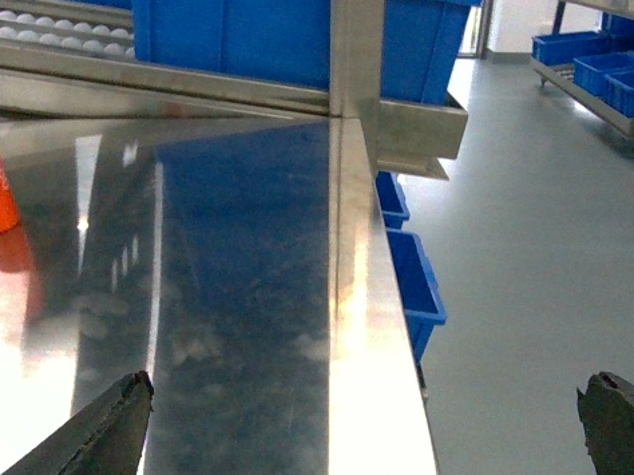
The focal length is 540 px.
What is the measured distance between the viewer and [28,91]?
720mm

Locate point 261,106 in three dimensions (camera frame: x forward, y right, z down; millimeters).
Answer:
(758, -78, -183)

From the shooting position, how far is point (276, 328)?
1.045 feet

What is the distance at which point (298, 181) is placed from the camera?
541mm

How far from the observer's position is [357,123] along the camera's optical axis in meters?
0.693

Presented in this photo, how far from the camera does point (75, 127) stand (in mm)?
688

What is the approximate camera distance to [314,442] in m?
0.241

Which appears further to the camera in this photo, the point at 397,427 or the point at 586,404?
the point at 397,427

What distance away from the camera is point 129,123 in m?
0.697

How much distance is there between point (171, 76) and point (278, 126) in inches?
7.12

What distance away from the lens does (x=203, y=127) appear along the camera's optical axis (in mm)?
686

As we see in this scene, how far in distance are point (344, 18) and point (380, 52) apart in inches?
2.40

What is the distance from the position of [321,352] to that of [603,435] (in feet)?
0.705

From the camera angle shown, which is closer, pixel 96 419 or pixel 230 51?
pixel 96 419

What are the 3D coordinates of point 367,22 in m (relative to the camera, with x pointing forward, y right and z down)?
(0.657, 0.060, -0.259)

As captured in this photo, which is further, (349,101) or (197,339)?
(349,101)

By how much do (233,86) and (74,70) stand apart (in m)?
0.220

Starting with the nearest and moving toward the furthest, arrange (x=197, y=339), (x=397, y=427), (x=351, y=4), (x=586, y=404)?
(x=586, y=404)
(x=397, y=427)
(x=197, y=339)
(x=351, y=4)

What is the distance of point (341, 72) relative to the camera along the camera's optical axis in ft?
2.260

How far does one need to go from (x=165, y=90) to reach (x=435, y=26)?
381mm

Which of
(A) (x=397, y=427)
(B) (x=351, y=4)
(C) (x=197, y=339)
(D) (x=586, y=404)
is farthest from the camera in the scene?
(B) (x=351, y=4)

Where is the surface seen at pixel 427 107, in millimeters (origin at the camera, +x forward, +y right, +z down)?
(772, 157, -184)
